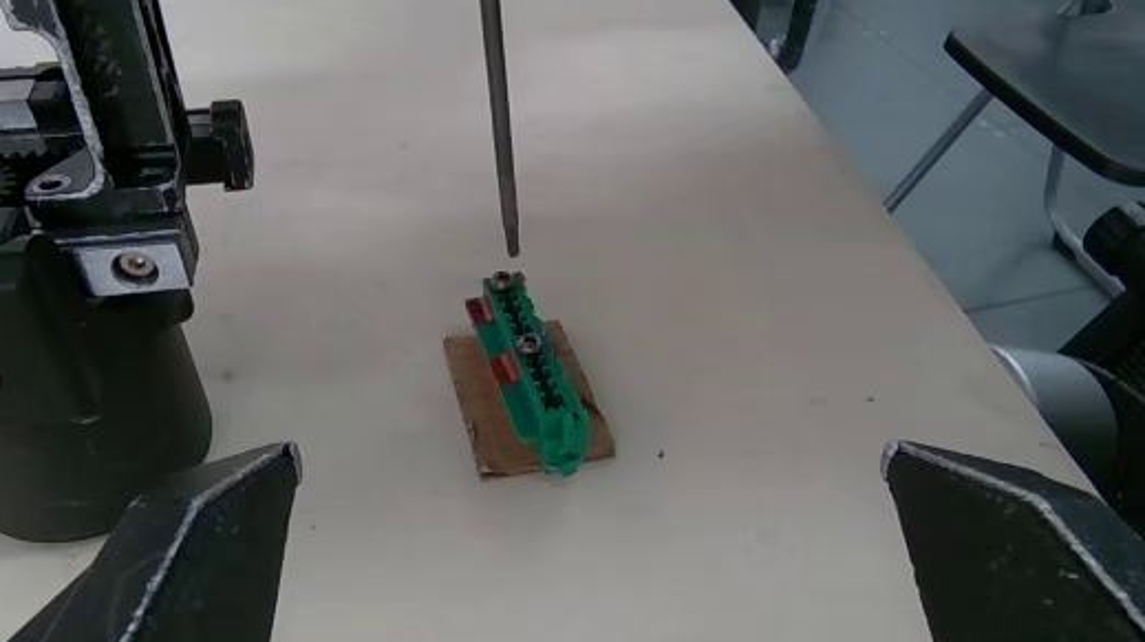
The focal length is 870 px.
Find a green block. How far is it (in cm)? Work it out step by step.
Pixel: (550, 418)
Endpoints: (502, 388), (560, 361)
Span in the image = √((560 - 502)² + (388 - 361)²) = 64 px
True span ≈ 1.3 cm
Distance from the camera = focal length × true span / span in the image = 870 × 1.3 / 64 = 17.7 cm
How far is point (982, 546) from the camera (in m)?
0.081
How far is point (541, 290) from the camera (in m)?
0.209
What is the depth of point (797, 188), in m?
0.240
